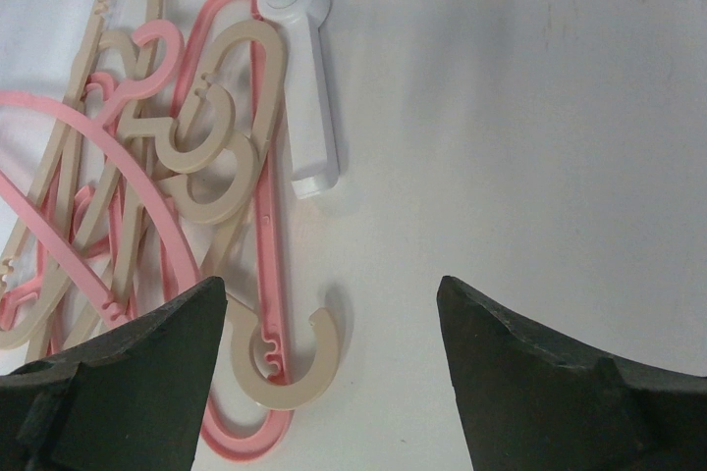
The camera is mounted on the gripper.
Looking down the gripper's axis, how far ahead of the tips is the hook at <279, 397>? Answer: 0.7 cm
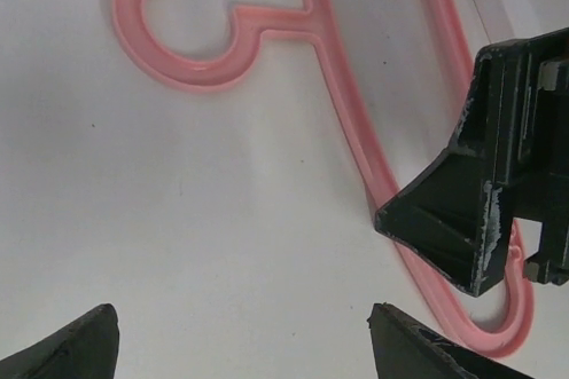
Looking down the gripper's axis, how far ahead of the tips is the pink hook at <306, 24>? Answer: 21.1 cm
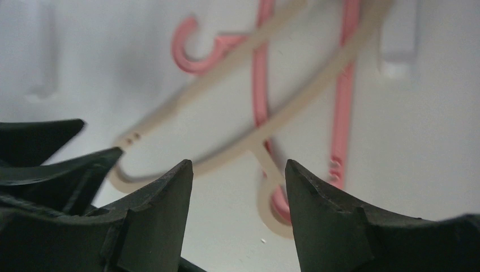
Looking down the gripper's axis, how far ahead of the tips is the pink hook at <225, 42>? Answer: 20.4 cm
